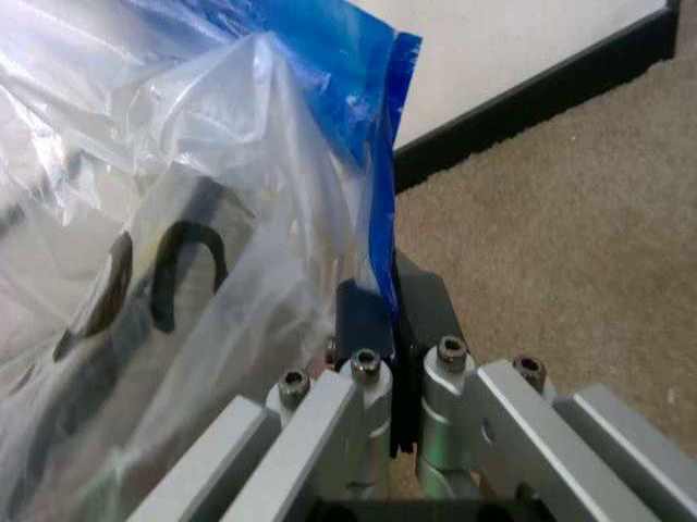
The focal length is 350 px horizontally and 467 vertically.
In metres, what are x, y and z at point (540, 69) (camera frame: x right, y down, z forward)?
(0.236, -0.173, 0.420)

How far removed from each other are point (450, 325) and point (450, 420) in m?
0.02

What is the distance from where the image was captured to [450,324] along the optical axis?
99 mm

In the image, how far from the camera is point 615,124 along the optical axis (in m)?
0.40

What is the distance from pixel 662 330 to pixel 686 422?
2.18 inches

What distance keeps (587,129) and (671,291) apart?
0.18 meters

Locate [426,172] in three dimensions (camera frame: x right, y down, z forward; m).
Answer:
(0.111, -0.091, 0.479)

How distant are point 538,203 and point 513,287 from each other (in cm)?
9.0

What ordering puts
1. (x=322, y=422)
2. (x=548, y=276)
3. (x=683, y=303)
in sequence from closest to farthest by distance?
1. (x=322, y=422)
2. (x=683, y=303)
3. (x=548, y=276)

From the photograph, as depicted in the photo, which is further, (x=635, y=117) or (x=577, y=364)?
(x=635, y=117)

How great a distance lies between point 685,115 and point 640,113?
3.7 cm

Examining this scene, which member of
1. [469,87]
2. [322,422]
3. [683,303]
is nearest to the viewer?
[322,422]

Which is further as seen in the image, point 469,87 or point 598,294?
point 469,87

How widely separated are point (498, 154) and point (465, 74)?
88mm

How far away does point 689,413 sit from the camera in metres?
0.24

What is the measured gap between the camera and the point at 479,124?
44.8 cm

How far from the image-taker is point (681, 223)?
1.007 ft

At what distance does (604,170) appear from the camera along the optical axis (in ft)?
1.22

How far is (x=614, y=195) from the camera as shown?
35.2 cm

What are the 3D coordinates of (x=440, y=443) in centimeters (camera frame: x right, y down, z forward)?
(2.4, 3.4, 8.9)

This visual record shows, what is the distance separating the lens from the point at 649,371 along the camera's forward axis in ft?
0.85

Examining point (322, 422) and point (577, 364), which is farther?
point (577, 364)

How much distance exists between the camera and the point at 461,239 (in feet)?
1.35
